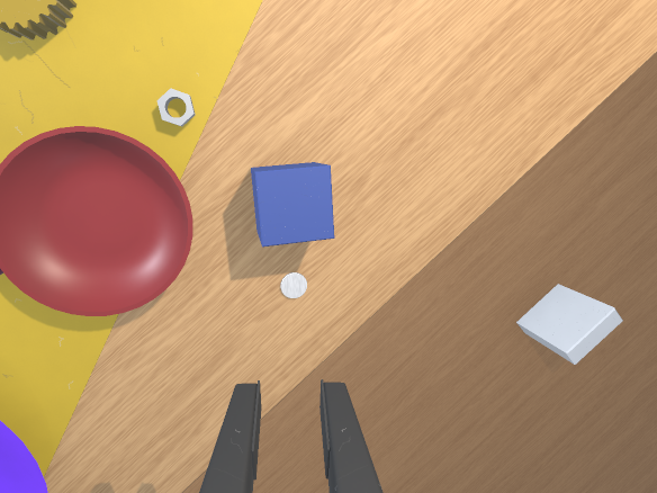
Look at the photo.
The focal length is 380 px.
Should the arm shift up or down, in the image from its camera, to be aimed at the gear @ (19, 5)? Up
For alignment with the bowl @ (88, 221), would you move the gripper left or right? Left
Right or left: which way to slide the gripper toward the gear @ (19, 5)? Left
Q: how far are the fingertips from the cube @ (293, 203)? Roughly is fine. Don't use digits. One hundred twenty-six millimetres
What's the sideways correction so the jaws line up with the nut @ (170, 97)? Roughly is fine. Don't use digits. Seventy-one millimetres left
